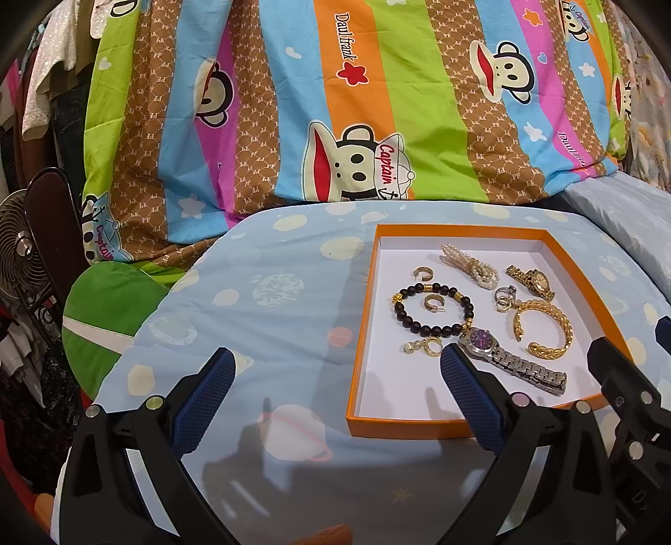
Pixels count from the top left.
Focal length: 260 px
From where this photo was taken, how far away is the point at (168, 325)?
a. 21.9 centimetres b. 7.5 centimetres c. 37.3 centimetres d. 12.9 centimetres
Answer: a. 21.9 centimetres
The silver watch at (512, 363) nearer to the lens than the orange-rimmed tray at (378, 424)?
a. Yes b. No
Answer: b. No
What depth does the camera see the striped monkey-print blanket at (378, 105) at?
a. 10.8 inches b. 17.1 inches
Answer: b. 17.1 inches
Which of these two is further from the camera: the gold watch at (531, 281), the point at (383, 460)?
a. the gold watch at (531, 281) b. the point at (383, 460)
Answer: a. the gold watch at (531, 281)
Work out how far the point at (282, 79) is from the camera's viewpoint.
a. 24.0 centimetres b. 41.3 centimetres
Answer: b. 41.3 centimetres
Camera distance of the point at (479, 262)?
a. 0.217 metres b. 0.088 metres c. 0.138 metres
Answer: a. 0.217 metres
